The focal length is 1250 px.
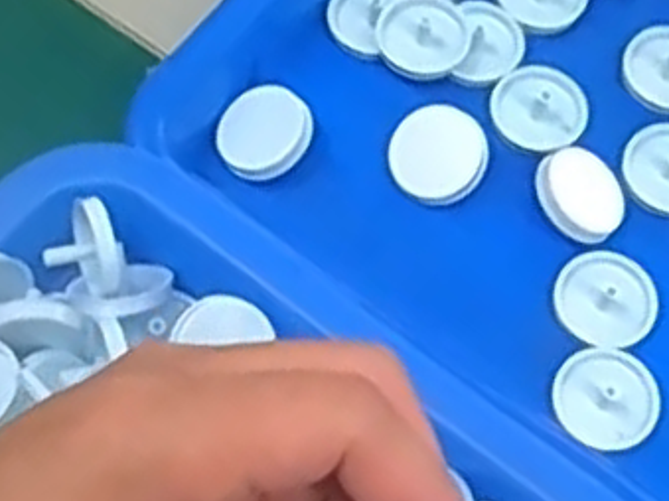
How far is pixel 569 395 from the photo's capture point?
374 millimetres

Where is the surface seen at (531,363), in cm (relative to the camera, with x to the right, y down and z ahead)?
(6.0, 3.4, 37.9)

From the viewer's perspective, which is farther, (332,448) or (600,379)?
(600,379)

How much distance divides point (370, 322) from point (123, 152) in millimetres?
90

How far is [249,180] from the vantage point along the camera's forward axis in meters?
0.395

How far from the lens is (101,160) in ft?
1.220

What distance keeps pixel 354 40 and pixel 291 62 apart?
0.076ft

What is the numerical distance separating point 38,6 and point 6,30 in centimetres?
1.4

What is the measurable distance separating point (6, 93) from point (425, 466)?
0.259 meters

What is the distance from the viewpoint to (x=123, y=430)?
0.714 feet

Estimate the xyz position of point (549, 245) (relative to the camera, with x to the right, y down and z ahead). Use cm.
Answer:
(6.7, -0.1, 39.2)

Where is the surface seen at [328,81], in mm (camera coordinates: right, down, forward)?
(-2, -56, 414)

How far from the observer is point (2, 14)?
0.436m

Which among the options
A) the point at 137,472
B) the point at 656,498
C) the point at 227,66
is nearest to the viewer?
the point at 137,472

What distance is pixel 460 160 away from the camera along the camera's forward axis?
396 millimetres

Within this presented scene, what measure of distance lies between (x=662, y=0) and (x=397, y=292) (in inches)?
5.63

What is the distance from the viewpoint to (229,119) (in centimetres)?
40.4

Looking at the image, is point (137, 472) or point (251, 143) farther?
point (251, 143)

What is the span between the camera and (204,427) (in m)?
0.220

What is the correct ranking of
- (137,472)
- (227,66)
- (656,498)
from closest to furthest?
(137,472), (656,498), (227,66)

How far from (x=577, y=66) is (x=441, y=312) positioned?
0.101 metres

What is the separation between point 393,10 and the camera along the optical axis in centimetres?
41.9

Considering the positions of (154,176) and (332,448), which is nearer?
(332,448)
